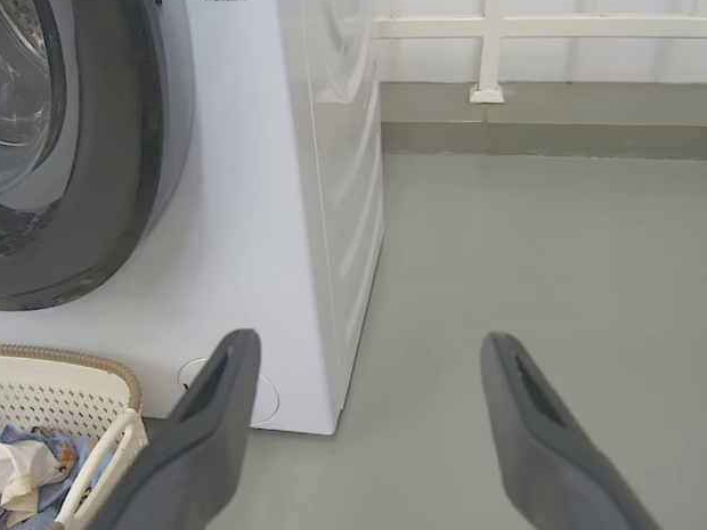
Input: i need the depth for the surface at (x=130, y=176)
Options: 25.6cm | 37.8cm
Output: 37.8cm
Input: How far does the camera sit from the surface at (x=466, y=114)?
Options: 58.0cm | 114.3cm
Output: 114.3cm
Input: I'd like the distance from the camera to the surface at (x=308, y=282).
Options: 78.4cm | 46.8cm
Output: 46.8cm
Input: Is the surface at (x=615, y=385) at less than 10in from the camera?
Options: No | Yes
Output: No
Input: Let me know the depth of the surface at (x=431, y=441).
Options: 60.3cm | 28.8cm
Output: 60.3cm
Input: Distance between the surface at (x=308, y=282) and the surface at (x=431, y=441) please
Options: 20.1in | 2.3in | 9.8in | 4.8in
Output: 9.8in
